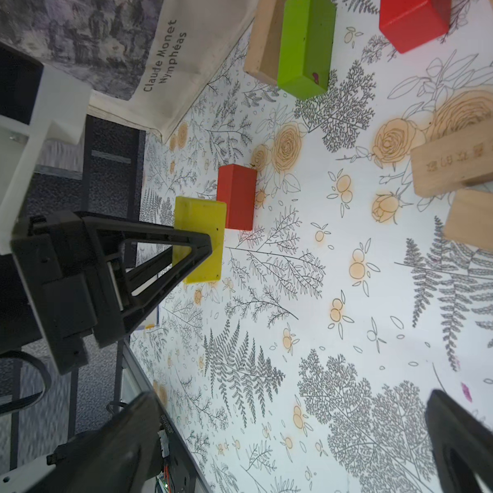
- To pick up the red block @ (x=236, y=177), how wide is it across? Give it in cm. Leave out the unit.
= 3.7
- depth from camera for the green block @ (x=309, y=16)
Give it in cm. Leave out the unit.
= 20.1
